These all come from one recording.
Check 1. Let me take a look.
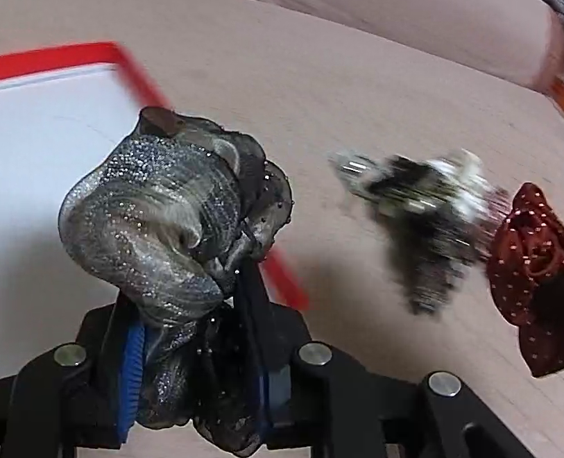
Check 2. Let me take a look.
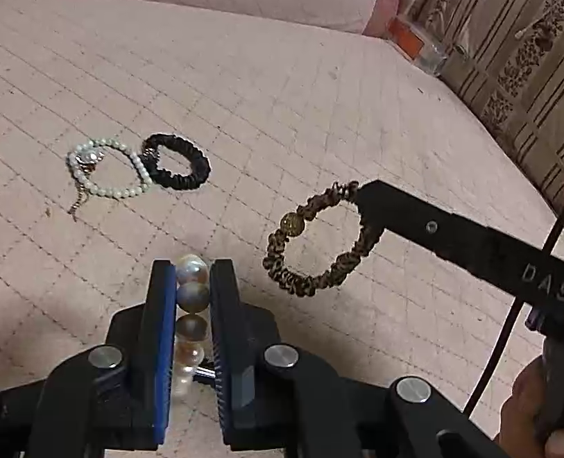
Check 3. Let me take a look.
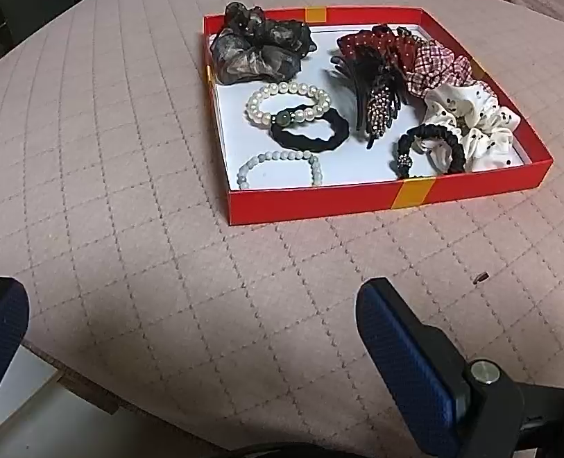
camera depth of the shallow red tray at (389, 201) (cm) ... 28
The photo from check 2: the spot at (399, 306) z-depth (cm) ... 35
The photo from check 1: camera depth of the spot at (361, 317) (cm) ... 29
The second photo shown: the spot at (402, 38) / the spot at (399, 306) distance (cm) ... 63
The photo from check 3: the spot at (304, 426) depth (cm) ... 21
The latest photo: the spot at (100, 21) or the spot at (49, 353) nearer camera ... spot at (49, 353)
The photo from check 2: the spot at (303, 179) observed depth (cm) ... 39
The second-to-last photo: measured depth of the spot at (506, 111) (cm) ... 68
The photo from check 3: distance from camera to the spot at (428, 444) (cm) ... 8
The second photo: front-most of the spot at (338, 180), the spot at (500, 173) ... spot at (338, 180)
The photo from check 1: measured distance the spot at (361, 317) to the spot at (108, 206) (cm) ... 23
